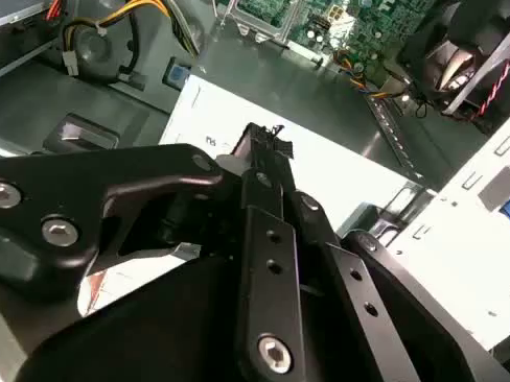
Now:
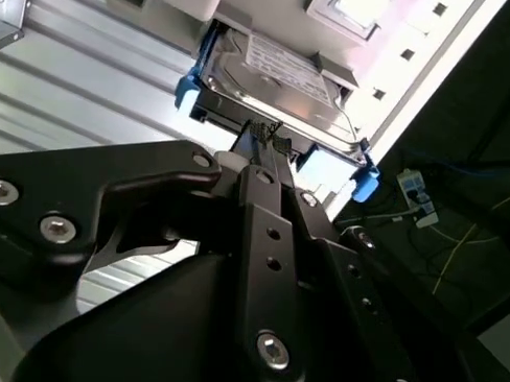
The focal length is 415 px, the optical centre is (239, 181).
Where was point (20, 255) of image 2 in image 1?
on the gripper
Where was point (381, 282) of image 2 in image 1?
on the gripper
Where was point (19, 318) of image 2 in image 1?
on the gripper
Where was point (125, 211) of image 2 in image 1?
on the gripper
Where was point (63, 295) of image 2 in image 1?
on the gripper
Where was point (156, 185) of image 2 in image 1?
on the gripper
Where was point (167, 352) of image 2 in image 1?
on the gripper
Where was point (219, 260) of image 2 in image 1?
on the gripper
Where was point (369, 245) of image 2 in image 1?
on the gripper
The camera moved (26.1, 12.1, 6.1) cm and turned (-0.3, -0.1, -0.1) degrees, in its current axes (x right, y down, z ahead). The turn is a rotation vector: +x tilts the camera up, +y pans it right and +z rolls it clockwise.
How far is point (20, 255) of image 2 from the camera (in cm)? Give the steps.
Match in image 1: it moves with the camera, so can't triangulate
Depth ≈ 6.5 cm
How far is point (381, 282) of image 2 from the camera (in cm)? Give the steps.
Match in image 1: it moves with the camera, so can't triangulate
Depth ≈ 10.7 cm
